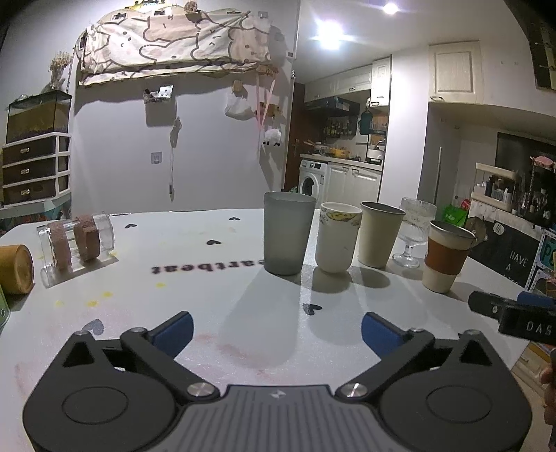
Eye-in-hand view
> I need the width of the grey tumbler. Answer in centimetres. Number only.
6.3
> Along the viewing direction, how far away is the white paper cup located at [340, 220], in centimetres? Number only.
35.7
> What is the distance between the camera and the grey tumbler, in centimetres? Number only.
34.3
